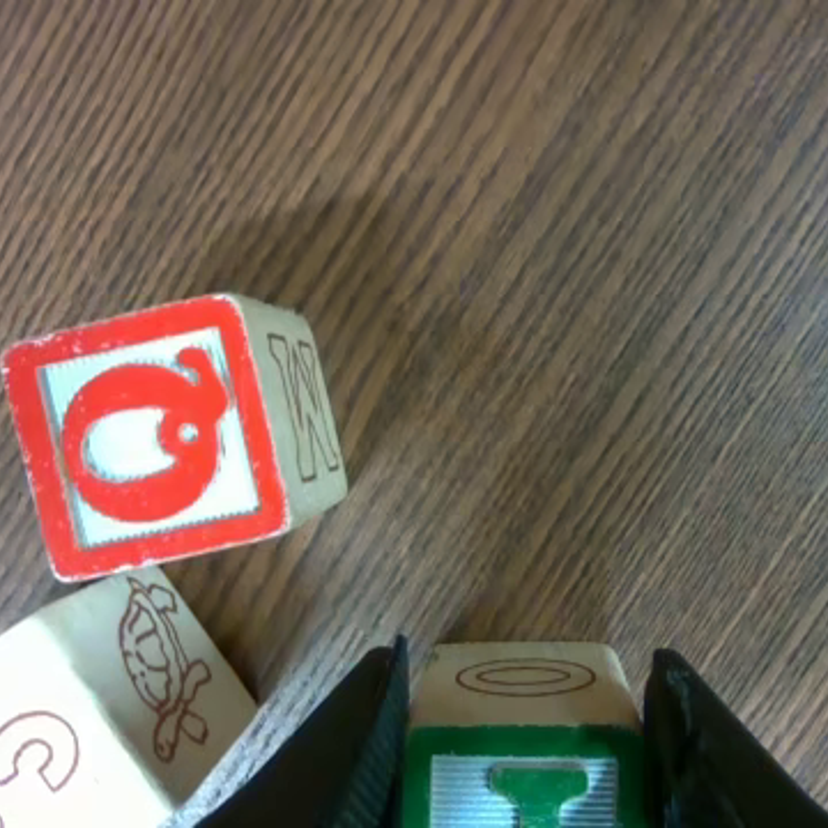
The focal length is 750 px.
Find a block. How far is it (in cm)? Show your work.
Pixel: (169, 399)
Opposite edges: (148, 312), (205, 551)
Apparent span = sqrt((205 - 148)^2 + (551 - 312)^2) = 246 px
Real span: about 2.9 cm
Depth = focal length * real span / apparent span = 750 * 2.9 / 246 = 8.8 cm
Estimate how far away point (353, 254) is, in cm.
11.8
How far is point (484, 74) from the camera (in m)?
0.117
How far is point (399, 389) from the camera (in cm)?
11.8
